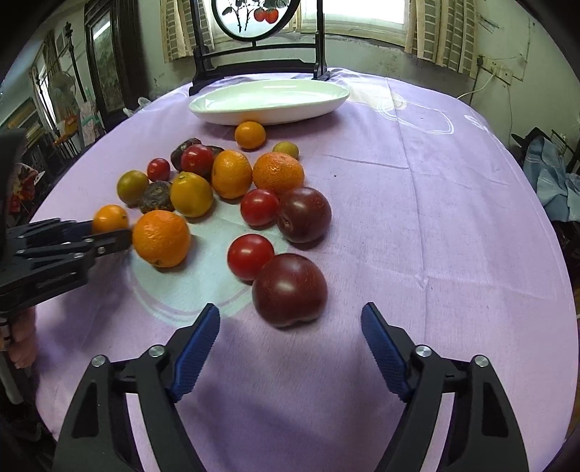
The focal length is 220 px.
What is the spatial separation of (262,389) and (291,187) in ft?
0.477

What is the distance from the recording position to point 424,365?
0.200ft

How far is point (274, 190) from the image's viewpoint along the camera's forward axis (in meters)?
0.174

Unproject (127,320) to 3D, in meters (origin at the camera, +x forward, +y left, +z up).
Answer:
(0.128, 0.123, -0.055)

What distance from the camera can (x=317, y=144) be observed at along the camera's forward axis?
0.245 meters

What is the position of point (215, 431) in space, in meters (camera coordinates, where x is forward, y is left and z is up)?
(0.089, 0.043, -0.104)

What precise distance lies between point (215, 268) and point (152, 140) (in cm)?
30.3

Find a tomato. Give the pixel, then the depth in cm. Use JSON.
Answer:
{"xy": [250, 256], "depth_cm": 13.1}

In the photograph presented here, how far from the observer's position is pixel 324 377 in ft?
0.355

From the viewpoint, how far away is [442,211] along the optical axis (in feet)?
0.574

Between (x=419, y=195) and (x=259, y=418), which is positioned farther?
(x=419, y=195)

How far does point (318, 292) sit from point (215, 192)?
0.148 meters

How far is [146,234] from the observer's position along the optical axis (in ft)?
0.419

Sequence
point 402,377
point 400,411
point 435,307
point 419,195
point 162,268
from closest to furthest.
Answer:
1. point 402,377
2. point 400,411
3. point 435,307
4. point 162,268
5. point 419,195

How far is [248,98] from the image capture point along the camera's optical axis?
356mm

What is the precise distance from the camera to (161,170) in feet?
0.676

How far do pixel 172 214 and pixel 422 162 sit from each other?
266 millimetres

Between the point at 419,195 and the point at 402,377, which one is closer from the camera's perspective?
the point at 402,377
